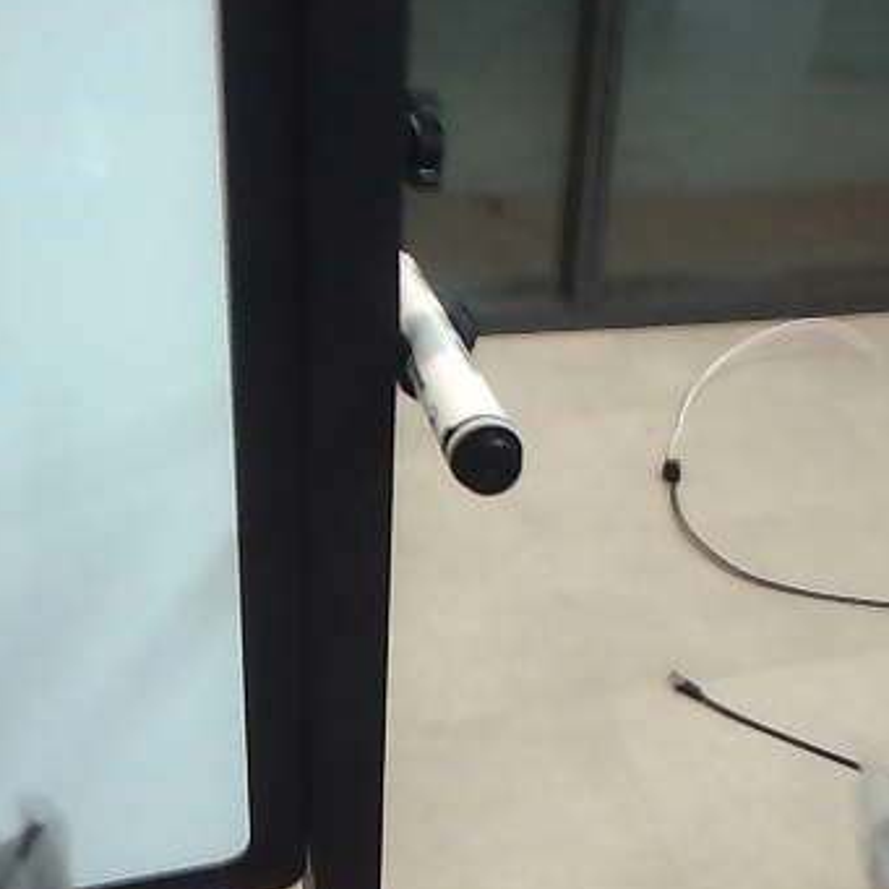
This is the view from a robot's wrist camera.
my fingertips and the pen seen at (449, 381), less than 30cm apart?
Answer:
Yes
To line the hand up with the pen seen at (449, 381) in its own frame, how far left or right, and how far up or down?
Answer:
2.2cm left, 4.9cm down
